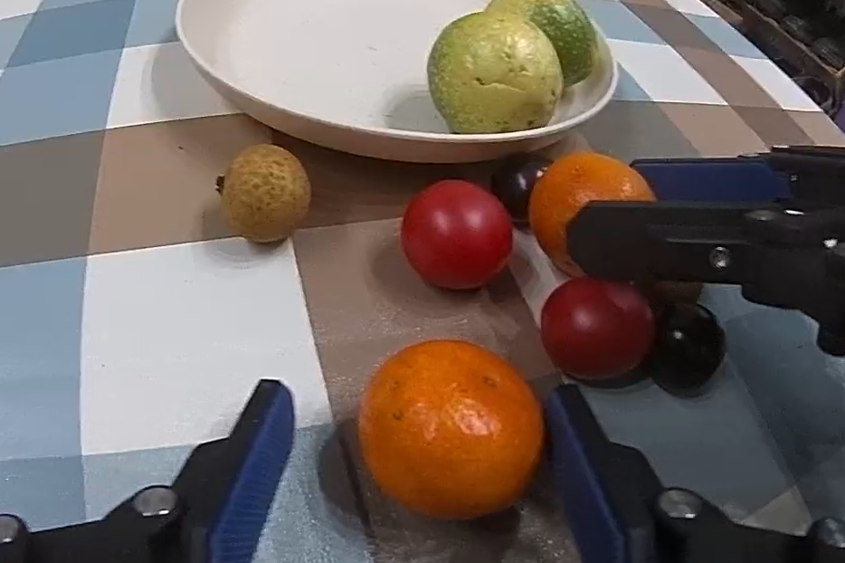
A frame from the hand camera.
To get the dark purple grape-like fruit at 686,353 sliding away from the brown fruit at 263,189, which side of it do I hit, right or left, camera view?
left

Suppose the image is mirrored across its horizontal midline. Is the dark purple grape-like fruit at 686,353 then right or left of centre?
right

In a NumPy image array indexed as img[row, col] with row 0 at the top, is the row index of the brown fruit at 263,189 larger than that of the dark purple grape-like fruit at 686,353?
no

